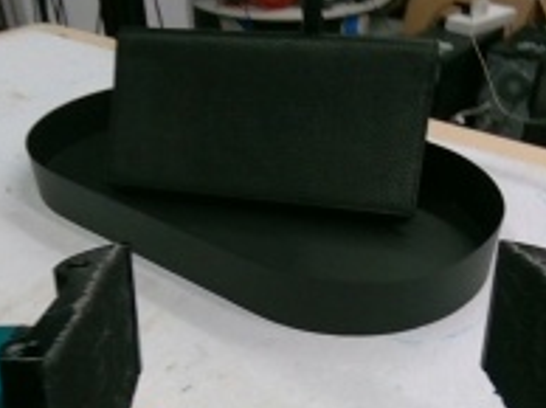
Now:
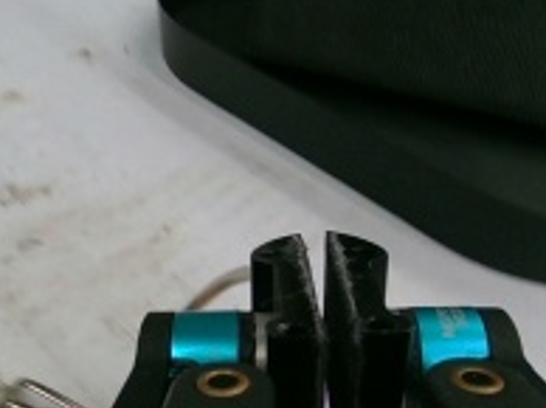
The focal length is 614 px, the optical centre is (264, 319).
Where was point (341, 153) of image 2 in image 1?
[171, 251]
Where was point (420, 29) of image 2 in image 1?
[238, 147]
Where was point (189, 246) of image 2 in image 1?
hidden
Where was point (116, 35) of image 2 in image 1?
[1, 178]
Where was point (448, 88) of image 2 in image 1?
[268, 189]
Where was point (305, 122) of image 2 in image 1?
[141, 230]
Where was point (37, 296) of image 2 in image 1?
out of view
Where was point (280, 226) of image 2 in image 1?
hidden
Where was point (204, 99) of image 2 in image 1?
[70, 222]
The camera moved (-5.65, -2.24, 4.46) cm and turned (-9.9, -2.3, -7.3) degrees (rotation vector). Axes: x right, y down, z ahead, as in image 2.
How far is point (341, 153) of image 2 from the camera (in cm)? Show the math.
Match in image 1: (171, 251)
Lens distortion: small
Without the rotation = (171, 251) rotated by (9.9, 2.3, 7.3) degrees = (210, 131)
Parallax in x = 210 - 341 = -131 px
Pixels from centre = 210 - 264 = -54 px
Depth = (focal length · move right - pixels from centre · move ahead) / parallax = (614 · (-5.65) - (-54) · 4.46) / (-131) = (-3469.1 - (-240.84)) / (-131) = -3228.26 / (-131) = 24.6 cm
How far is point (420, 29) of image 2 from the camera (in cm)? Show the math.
Match in image 1: (238, 147)
Lens distortion: small
Without the rotation = (238, 147) rotated by (9.9, 2.3, 7.3) degrees = (292, 25)
Parallax in x = 292 - 420 = -128 px
Pixels from centre = 292 - 264 = 28 px
Depth = (focal length · move right - pixels from centre · move ahead) / parallax = (614 · (-5.65) - 28 · 4.46) / (-128) = (-3469.1 - 124.88) / (-128) = -3593.98 / (-128) = 28.1 cm
